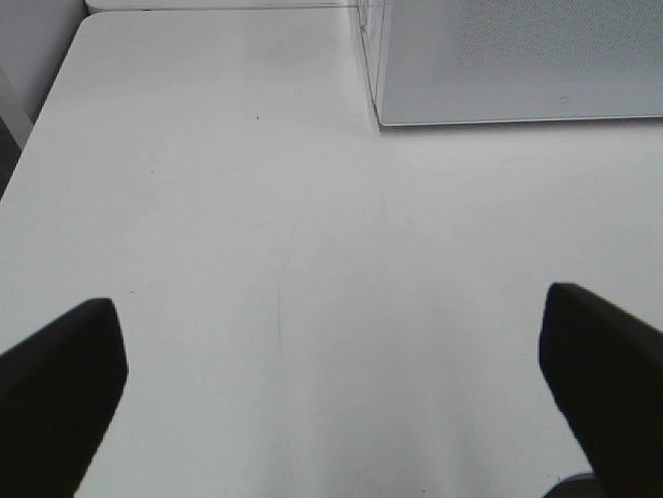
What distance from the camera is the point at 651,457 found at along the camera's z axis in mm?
89

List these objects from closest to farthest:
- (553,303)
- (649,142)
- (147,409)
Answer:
1. (553,303)
2. (147,409)
3. (649,142)

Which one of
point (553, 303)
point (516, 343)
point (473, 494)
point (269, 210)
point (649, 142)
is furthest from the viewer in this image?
point (649, 142)

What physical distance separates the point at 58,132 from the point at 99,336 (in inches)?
19.66

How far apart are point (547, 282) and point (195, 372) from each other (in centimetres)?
27.9

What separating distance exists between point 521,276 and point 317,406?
194 mm

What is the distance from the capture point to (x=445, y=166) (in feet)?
1.662

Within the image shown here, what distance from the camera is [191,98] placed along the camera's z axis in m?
0.569

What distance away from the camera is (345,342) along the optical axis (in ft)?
1.291

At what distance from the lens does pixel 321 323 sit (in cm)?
40.3

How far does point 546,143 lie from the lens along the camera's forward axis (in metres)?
0.526

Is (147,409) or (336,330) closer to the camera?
(147,409)

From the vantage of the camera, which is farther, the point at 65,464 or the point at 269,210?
the point at 269,210

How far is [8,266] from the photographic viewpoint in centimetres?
43.4

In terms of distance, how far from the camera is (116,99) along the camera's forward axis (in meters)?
0.567

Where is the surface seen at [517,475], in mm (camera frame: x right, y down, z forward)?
(116, 141, 339)

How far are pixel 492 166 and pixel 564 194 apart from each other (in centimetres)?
6.9

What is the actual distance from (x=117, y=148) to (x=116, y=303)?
182 mm

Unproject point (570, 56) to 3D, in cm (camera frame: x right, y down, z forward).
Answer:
(21.4, -17.2, 47.1)

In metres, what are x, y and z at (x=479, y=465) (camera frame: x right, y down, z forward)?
(0.094, 0.136, 0.343)

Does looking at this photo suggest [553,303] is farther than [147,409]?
No

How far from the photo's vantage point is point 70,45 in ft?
2.121
